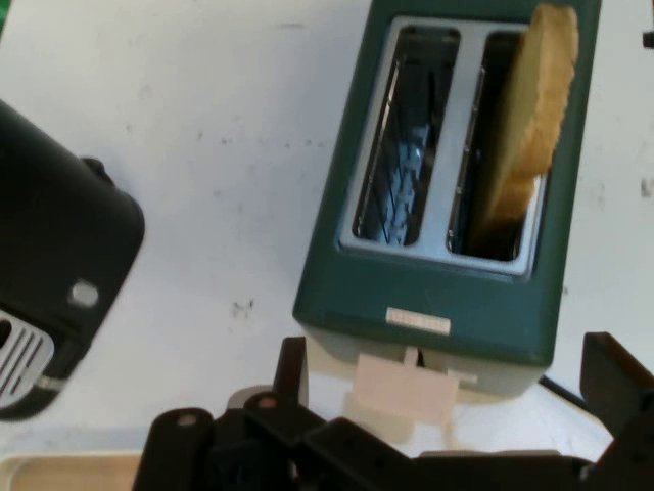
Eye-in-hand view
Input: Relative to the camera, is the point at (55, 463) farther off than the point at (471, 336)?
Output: Yep
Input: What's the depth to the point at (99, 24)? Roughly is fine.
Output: 60 centimetres
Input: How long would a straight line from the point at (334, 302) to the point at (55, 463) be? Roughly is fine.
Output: 29 centimetres
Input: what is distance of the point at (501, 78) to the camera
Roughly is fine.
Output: 36 centimetres
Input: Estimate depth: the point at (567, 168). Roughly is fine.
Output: 31 centimetres
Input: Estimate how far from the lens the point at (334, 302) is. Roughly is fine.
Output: 30 centimetres
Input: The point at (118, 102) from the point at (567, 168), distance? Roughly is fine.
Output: 41 centimetres
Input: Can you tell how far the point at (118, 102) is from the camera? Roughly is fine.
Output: 56 centimetres
